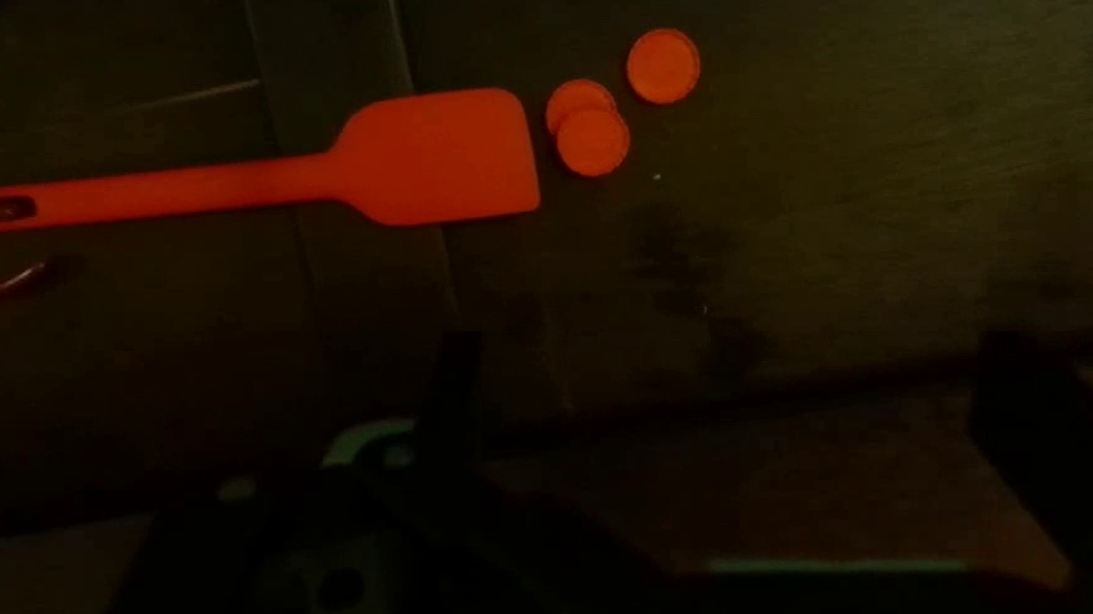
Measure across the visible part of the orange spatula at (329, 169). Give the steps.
True span ≈ 23.0 cm
Edges: (32, 202), (532, 148)
Span in pixels = √((532 − 32)² + (202 − 148)²) = 503 px
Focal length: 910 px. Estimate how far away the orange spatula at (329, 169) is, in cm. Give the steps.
Distance = focal length × true span ÷ span in pixels = 910 × 23.0 ÷ 503 = 41.6 cm
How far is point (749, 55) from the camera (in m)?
0.397
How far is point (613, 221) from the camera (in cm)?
41.7
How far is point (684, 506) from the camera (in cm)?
27.5
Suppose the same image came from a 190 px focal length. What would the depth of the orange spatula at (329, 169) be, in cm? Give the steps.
Distance = focal length × true span ÷ span in pixels = 190 × 23.0 ÷ 503 = 8.7 cm
